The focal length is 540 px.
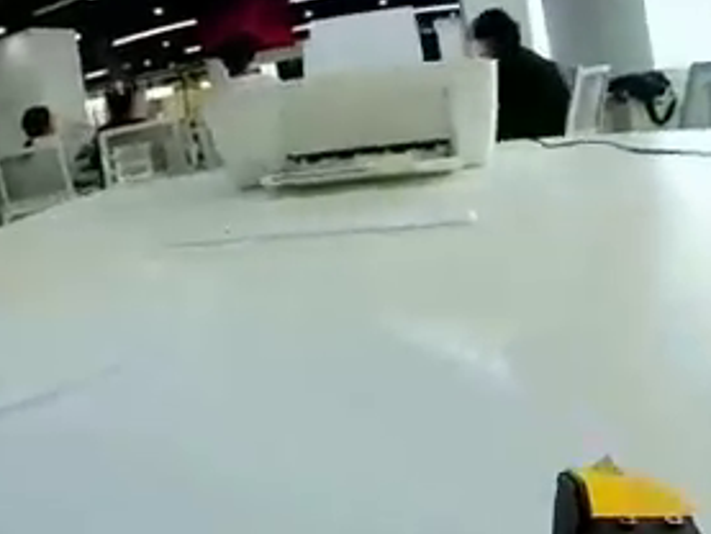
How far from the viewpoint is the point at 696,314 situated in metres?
0.232

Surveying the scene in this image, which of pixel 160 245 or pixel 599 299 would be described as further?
pixel 160 245

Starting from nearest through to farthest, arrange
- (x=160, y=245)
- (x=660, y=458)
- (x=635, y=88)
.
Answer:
(x=660, y=458), (x=160, y=245), (x=635, y=88)

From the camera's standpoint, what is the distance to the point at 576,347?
0.224m

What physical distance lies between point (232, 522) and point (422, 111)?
0.662m

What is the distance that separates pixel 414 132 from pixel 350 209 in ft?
0.801

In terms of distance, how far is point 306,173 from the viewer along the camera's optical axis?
70.4cm

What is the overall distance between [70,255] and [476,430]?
0.481 metres

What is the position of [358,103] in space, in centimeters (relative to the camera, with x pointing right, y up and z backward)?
(0.8, 22.3, -72.4)

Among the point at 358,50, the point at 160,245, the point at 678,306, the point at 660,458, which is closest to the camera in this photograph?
the point at 660,458

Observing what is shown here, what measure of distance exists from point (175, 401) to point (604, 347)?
0.187m

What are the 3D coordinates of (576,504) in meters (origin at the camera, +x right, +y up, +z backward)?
(0.043, -0.044, -0.090)

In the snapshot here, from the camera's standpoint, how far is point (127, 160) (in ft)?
3.392

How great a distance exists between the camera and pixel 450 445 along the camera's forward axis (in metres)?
0.174

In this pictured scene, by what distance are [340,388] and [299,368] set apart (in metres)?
0.028

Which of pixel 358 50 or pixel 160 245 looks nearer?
pixel 160 245

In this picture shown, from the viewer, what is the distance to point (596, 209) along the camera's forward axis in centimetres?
44.6

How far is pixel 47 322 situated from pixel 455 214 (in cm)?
35.3

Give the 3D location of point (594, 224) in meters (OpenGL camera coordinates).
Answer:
(0.194, 0.031, -0.406)

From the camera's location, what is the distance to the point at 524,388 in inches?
7.92

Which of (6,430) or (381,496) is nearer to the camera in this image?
(381,496)

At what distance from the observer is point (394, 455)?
0.563 ft

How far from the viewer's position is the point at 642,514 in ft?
0.272
